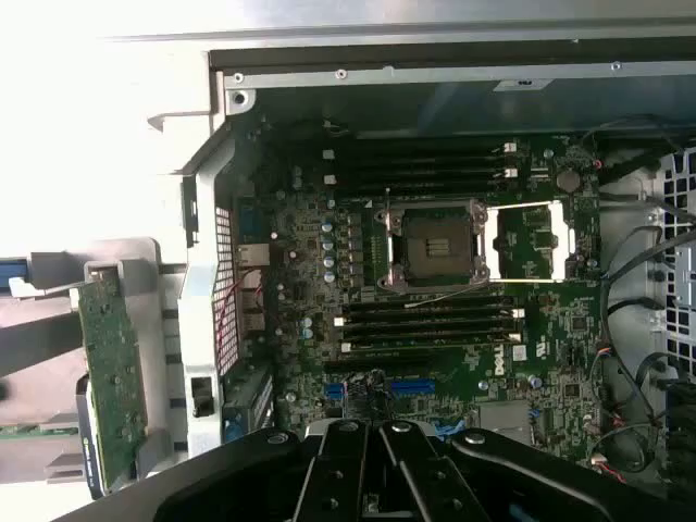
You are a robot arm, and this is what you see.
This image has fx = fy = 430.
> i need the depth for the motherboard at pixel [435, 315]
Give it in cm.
36.1 centimetres.
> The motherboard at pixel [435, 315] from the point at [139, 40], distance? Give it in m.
0.344 metres or so.
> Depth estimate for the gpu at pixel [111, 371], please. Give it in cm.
Its depth is about 31.4 centimetres.
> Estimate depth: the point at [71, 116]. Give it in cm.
Around 36.6 centimetres.
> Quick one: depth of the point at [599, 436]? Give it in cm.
About 37.1 centimetres from the camera.
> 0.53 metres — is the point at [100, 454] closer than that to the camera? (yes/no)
Yes.
